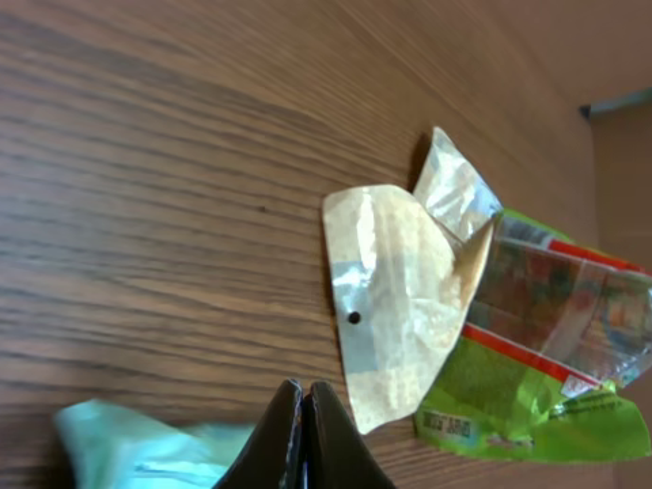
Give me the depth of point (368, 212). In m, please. Depth: 0.272 meters.
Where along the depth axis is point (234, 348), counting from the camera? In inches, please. About 8.7 inches.
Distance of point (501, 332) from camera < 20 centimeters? No.
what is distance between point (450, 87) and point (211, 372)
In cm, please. Approximately 34.2 centimeters.
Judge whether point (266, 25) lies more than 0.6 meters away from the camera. No.
